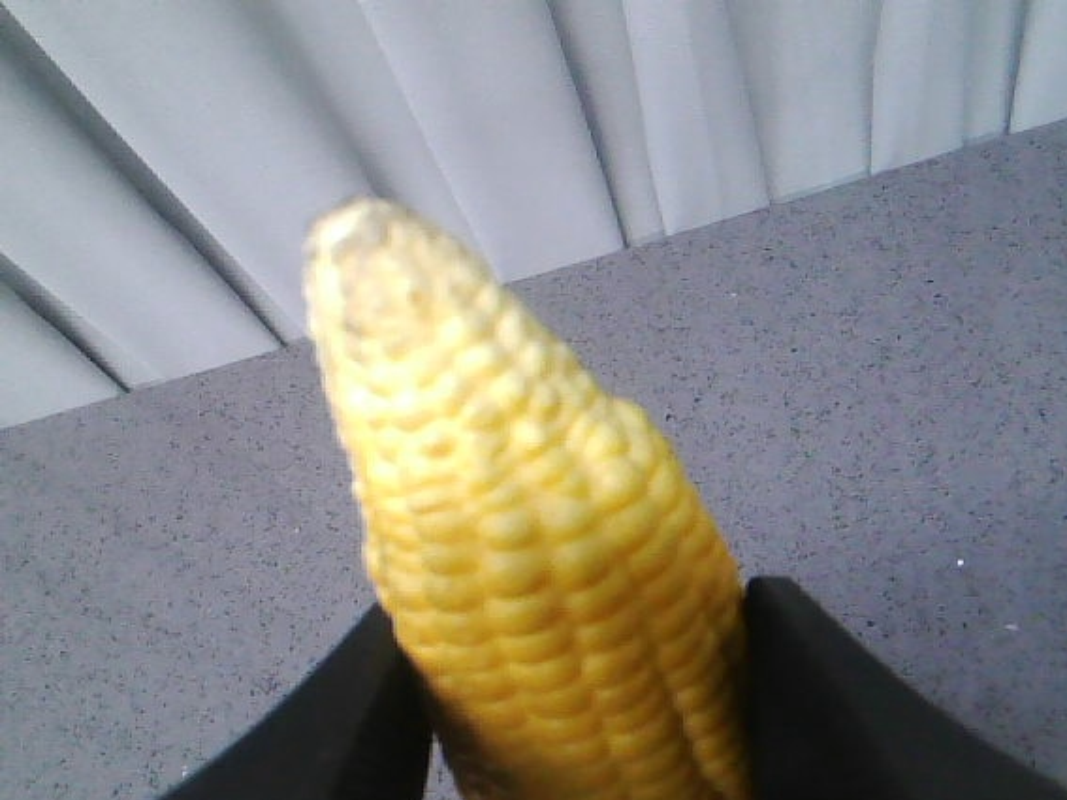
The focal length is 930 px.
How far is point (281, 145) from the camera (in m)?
0.507
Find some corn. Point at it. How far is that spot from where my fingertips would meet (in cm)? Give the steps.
Where the fingertips would meet: at (581, 643), depth ≈ 12.0 cm
Corn: at (550, 563), depth ≈ 9.3 cm
Forward = object depth - fingertip depth = 9.3 - 12.0 = -2.7 cm
Right of the fingertips ≈ -0.3 cm
Down from the fingertips ≈ -1.5 cm
Total distance = √(forward² + right² + down²) = √((-2.7)² + (-0.3)² + (-1.5)²) = 3.1 cm
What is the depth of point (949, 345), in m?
0.509
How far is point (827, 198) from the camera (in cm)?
58.5
